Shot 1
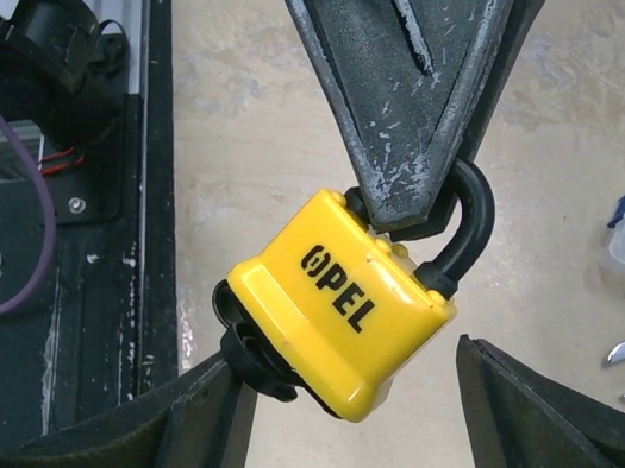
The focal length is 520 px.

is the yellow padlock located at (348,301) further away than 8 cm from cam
Yes.
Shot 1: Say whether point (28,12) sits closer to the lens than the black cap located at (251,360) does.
No.
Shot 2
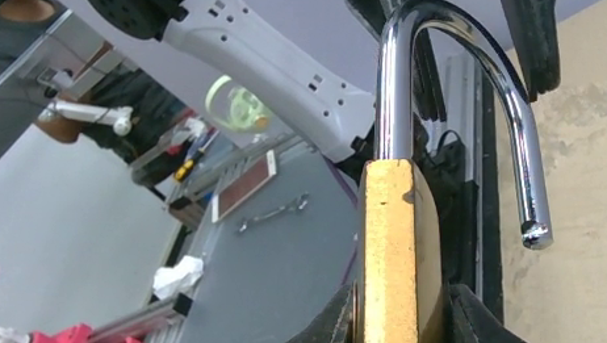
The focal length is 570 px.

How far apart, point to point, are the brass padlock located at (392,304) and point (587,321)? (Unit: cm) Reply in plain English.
Best guess: 40.3 cm.
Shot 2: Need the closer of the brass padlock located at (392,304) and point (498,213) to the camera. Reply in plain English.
It looks like the brass padlock located at (392,304) is nearer.
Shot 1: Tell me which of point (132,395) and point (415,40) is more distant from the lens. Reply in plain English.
Point (132,395) is farther.
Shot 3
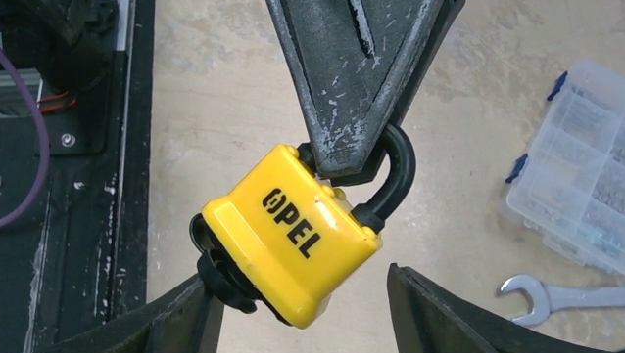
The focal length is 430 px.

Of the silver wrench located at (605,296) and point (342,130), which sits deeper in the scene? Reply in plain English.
I think the silver wrench located at (605,296).
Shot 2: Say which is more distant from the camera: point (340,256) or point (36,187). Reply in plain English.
Point (36,187), I'd say.
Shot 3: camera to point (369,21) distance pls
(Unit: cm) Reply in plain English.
It's roughly 12.5 cm from the lens.
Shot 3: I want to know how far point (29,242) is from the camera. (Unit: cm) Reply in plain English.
Depth: 39.8 cm.
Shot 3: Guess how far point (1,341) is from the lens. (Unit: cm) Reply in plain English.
It's about 36.4 cm away.
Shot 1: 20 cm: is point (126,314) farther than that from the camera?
Yes.
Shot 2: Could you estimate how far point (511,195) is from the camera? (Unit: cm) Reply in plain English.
I'd estimate 57.0 cm.
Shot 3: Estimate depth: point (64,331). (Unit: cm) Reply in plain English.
37.3 cm, roughly.
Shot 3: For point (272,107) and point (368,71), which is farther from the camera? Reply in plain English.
Point (272,107).
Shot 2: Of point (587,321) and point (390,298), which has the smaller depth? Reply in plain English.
Closer: point (390,298)
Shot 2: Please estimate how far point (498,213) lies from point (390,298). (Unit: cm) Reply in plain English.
Just about 51.2 cm.
